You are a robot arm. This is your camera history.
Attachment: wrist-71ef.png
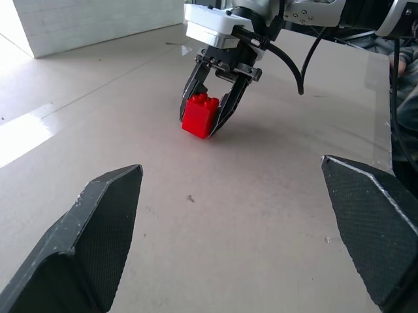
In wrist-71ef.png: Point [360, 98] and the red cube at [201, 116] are 29.2 centimeters apart.
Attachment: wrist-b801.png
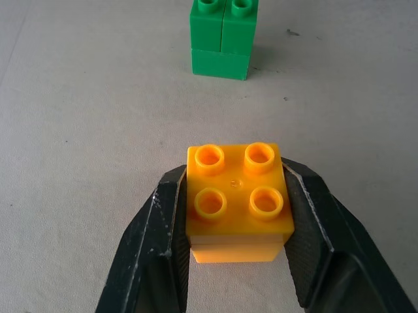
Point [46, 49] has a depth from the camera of 16.1 centimeters.
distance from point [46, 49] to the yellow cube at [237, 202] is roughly 16.1 centimeters
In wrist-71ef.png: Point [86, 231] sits 6.1 centimeters from the camera.
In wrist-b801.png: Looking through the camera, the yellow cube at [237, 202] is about 8.0 centimeters away.
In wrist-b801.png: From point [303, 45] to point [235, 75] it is 5.1 centimeters.
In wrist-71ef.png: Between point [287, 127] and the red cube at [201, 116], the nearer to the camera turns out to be the red cube at [201, 116].
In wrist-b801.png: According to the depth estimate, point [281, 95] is 14.4 centimeters from the camera.
